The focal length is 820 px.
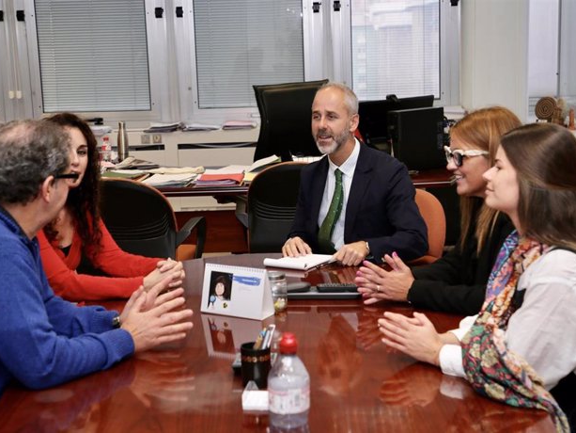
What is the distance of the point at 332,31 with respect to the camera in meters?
7.02

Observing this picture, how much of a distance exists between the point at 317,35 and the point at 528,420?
5.77 metres

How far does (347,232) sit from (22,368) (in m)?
1.86

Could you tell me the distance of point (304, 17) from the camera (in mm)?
6992

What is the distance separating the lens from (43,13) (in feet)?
23.0

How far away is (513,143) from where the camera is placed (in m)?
1.89

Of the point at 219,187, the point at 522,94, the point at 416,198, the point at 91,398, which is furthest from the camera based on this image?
the point at 522,94

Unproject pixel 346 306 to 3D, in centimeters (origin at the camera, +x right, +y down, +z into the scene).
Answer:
(17, 26, 236)

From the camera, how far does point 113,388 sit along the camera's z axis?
178 cm

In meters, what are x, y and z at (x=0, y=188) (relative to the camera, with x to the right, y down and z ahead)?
(-0.65, -0.06, 1.84)

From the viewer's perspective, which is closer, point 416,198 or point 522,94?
point 416,198

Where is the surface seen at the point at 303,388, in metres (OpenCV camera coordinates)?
(0.03, 0.33, 1.55)

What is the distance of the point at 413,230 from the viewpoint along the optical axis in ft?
10.4

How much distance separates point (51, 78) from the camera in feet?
23.4

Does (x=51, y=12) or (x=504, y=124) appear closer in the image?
(x=504, y=124)

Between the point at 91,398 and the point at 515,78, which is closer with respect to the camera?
the point at 91,398

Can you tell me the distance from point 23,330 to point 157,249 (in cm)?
221

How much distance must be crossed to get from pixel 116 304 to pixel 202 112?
478 cm

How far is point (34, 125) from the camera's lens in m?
1.91

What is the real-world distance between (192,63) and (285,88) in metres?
2.03

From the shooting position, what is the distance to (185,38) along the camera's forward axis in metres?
7.02

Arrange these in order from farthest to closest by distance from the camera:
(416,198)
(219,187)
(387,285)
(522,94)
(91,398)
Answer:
(522,94) → (219,187) → (416,198) → (387,285) → (91,398)

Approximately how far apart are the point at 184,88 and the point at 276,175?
323cm
